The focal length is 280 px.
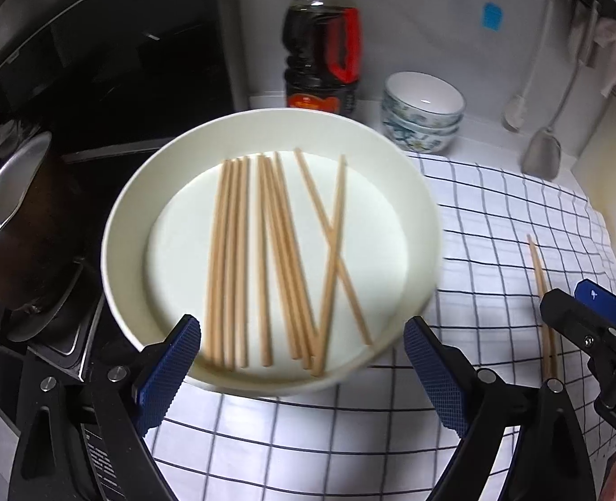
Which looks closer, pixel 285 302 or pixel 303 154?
pixel 285 302

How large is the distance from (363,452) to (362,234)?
20.0 cm

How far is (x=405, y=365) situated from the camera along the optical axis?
218 millimetres

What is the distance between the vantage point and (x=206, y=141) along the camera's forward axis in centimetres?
28.6

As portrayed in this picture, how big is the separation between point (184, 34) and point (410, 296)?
390 mm

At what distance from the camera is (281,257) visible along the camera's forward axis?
24.5 centimetres

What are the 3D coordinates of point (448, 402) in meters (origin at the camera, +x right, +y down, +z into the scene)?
(0.044, 0.048, 0.068)

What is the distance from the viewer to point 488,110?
367 millimetres

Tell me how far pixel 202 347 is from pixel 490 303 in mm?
289

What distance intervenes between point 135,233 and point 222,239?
0.093 metres

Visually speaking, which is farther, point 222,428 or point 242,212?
point 242,212

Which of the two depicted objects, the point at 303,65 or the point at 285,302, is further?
the point at 303,65

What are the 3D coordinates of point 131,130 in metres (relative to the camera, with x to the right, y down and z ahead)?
(-0.302, -0.203, 0.367)

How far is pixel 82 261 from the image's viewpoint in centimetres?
20.9

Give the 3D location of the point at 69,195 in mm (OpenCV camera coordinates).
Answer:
(-243, -54, 197)

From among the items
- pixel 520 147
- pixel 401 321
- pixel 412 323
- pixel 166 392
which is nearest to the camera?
pixel 166 392

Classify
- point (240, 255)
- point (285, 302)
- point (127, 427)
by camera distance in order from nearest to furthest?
point (127, 427) → point (285, 302) → point (240, 255)

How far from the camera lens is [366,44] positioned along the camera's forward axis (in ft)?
1.044

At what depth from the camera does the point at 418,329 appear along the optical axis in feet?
0.325

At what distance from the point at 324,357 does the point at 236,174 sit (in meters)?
0.217

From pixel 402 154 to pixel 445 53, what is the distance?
0.820 feet

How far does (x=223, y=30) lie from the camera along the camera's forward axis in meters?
0.244

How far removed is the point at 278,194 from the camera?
28.7 cm
